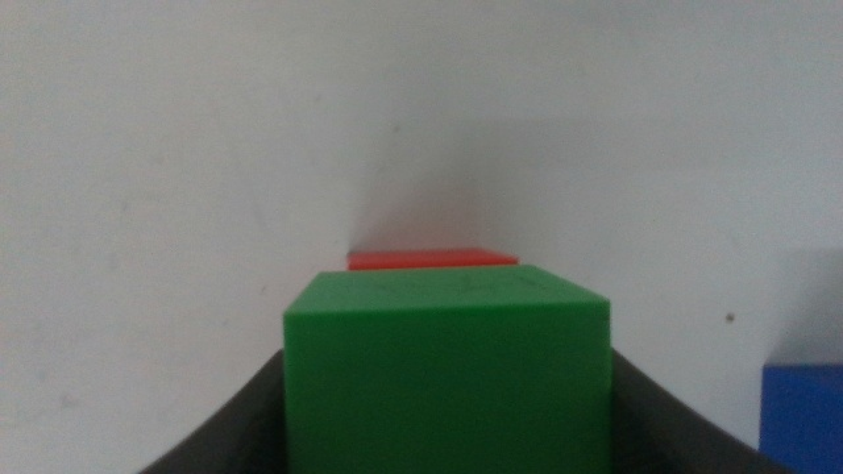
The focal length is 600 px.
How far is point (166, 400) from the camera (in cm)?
20.9
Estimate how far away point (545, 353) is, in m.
0.102
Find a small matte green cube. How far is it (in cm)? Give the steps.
Pixel: (449, 360)
Endpoints: (285, 369), (610, 369)
Span in pixels = 610 - 285 = 325 px
True span ≈ 5.3 cm
Depth = focal length * true span / span in pixels = 600 * 5.3 / 325 = 9.8 cm
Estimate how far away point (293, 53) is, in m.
0.213
